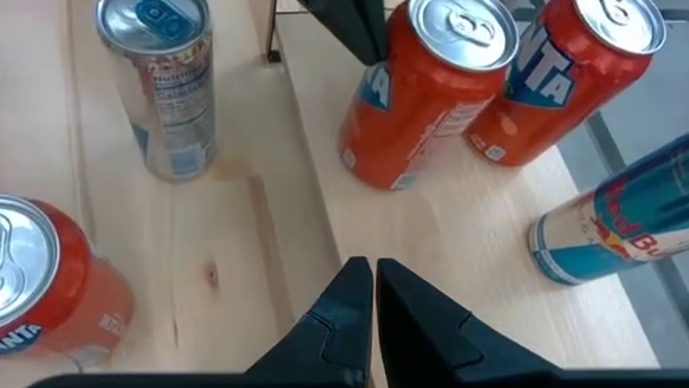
[request] Estimate how far from the lens the spot at pixel (588, 254) is. A rough figure will do.
[reply] 263 mm
[request] Please compute the straight-line distance between the spot at pixel (36, 110) and the spot at pixel (557, 248). A rough figure will do.
[reply] 367 mm
[request] I want to know how far the spot at pixel (215, 255) is from the camera. A rough figure will do.
[reply] 305 mm
[request] Distance of the spot at pixel (279, 237) from the lens? A rough figure will do.
[reply] 320 mm
[request] For the spot at pixel (678, 211) and the spot at pixel (36, 110), which is farther from the camera?
[reply] the spot at pixel (36, 110)
[request] i need the depth for the spot at pixel (422, 248)
A rough figure will do.
[reply] 292 mm
[request] Between the spot at pixel (588, 254) and the spot at pixel (422, 248), how far is it? A rough figure will do.
[reply] 97 mm
[request] Estimate how far from the lens the spot at pixel (557, 248) is. A rough figure will do.
[reply] 282 mm
